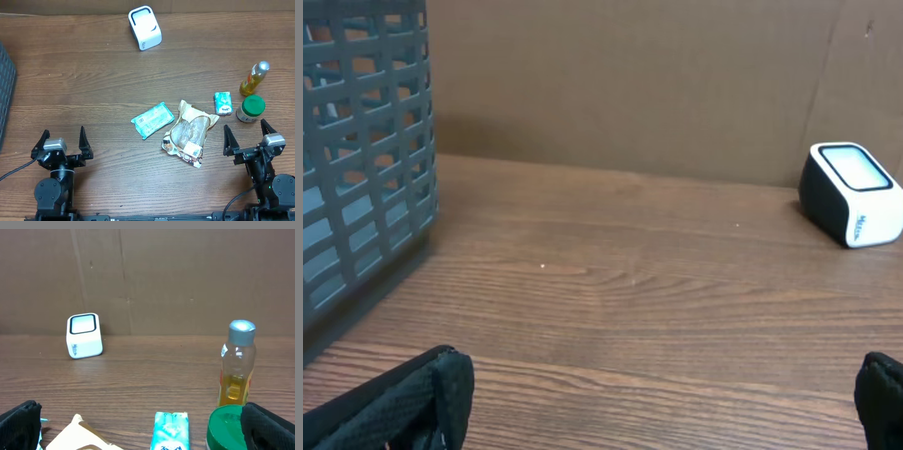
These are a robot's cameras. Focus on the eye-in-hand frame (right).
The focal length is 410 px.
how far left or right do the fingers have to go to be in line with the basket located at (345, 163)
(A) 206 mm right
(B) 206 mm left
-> (B)
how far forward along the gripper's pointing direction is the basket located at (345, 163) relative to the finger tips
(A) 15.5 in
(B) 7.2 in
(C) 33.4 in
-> (B)
